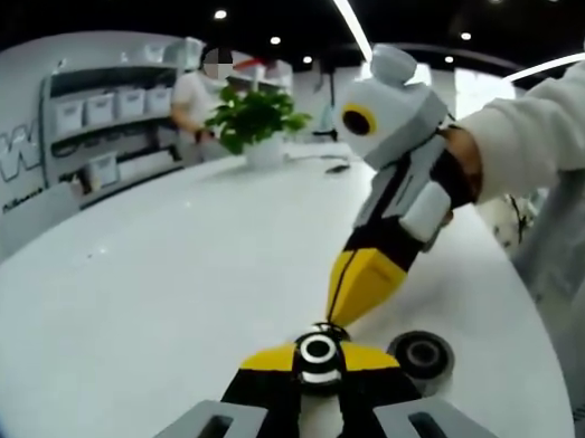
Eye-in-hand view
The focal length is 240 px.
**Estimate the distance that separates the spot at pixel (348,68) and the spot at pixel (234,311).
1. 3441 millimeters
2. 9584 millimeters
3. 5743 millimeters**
3

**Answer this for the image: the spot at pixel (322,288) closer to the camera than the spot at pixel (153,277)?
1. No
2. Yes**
2

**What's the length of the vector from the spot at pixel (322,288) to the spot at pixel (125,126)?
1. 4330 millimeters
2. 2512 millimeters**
2

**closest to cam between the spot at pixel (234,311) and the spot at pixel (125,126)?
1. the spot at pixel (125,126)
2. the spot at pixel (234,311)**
2

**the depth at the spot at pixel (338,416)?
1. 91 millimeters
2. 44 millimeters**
1

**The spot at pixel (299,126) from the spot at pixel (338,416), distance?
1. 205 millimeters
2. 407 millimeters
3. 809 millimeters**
3

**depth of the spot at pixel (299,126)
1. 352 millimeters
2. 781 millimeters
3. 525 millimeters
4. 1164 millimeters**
2

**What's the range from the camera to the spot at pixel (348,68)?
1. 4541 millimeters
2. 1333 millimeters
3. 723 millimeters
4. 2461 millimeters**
1

